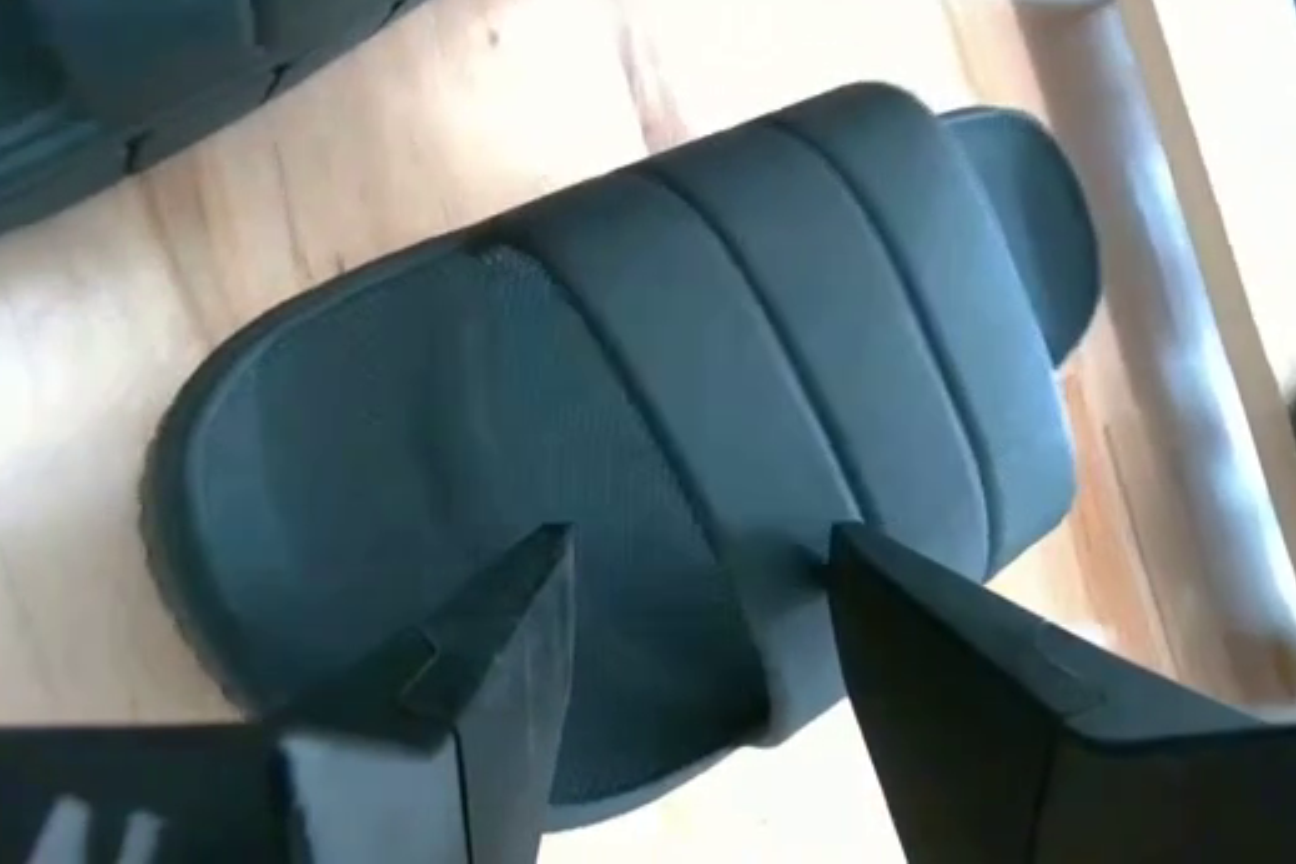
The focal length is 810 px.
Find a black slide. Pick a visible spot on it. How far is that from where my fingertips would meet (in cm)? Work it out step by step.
Where the fingertips would meet: pixel (716, 553), depth ≈ 10.9 cm
Black slide: pixel (712, 360), depth ≈ 11.7 cm
Ahead = object depth − fingertip depth = 11.7 − 10.9 = 0.8 cm
Right of the fingertips ≈ 0.0 cm
Down from the fingertips ≈ -2.6 cm
Total distance = √(ahead² + right² + down²) = √(0.8² + 0.0² + (-2.6)²) = 2.7 cm
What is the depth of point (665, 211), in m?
0.12
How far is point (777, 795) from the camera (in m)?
0.17
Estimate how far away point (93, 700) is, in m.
0.10
